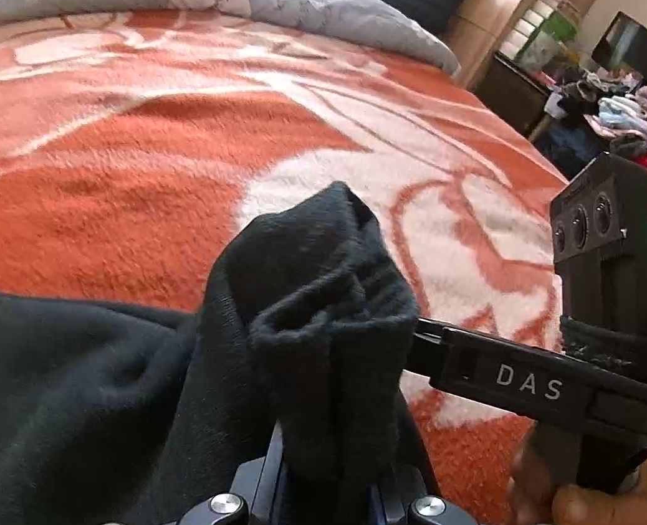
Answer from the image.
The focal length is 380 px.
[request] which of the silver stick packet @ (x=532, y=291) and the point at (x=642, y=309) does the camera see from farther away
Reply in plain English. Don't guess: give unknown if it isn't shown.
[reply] unknown
[request] Give a pixel on the orange-and-cream blanket, and its distance along the optical axis in mm. Don't guess: give unknown if it isn't shown.
[reply] (x=118, y=177), 301 mm
